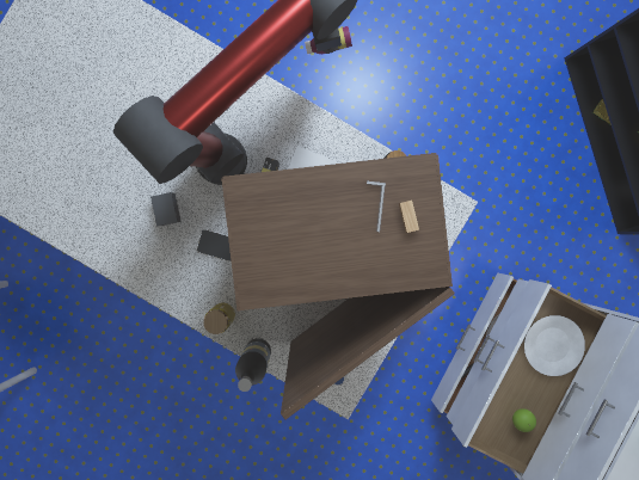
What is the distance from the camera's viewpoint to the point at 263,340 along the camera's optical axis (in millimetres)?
1373

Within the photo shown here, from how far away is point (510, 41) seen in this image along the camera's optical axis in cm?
203.6

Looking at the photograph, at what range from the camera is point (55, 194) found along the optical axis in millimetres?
1365

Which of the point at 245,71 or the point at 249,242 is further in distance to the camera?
the point at 245,71

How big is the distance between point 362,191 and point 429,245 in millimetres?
148

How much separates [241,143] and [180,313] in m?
0.513

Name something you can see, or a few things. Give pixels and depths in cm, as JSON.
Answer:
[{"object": "bottle", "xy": [252, 363], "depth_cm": 117.5}, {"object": "block", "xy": [409, 216], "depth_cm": 82.8}, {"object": "jar", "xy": [219, 318], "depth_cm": 126.3}, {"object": "box", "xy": [165, 209], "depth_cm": 133.5}]

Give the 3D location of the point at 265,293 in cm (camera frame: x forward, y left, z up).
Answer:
(83.6, 9.3, -9.1)

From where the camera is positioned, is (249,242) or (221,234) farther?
(221,234)

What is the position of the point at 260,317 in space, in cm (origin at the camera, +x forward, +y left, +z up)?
(138.8, 16.8, -22.0)

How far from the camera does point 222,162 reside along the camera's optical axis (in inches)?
45.98

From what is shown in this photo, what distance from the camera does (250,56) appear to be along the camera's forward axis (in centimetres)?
88.8

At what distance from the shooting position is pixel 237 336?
1387 millimetres

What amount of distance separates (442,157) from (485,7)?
646mm

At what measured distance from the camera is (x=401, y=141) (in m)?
2.033

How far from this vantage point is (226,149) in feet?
3.859

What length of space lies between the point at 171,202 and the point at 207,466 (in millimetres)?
1270
